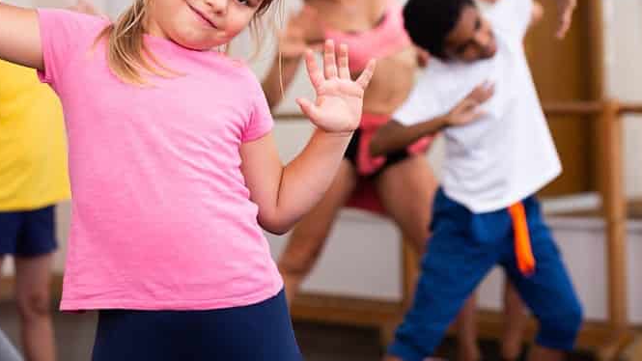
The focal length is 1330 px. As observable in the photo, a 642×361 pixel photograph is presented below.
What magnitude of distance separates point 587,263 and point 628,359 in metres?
0.53

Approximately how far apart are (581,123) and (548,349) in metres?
5.88

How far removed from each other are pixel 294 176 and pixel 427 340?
1.51 m

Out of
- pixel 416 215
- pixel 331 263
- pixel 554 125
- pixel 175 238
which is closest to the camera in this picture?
pixel 175 238

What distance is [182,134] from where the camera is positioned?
5.49ft

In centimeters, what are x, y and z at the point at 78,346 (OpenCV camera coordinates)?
(-96, 65, 528)

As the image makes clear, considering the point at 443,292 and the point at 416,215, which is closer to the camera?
the point at 443,292

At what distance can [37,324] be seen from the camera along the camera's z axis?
12.4 ft

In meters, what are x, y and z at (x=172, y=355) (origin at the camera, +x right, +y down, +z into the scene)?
(-0.19, 0.22, 1.68)

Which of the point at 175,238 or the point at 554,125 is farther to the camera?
the point at 554,125

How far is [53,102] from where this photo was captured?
3.83 m

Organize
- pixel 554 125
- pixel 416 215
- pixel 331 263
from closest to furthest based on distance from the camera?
pixel 416 215 → pixel 331 263 → pixel 554 125

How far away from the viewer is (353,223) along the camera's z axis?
5702 mm

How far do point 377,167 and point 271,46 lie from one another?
1.82 meters

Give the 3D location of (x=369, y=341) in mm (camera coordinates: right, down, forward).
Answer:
(194, 645, 5335)

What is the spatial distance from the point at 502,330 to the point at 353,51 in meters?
1.54

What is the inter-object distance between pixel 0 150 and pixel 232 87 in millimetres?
2122

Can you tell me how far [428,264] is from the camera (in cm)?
326

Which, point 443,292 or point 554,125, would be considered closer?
point 443,292

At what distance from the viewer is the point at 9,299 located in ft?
22.1

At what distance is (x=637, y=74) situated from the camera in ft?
31.5

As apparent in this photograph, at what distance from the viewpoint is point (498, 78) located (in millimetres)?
3218

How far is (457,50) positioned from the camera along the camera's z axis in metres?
3.18
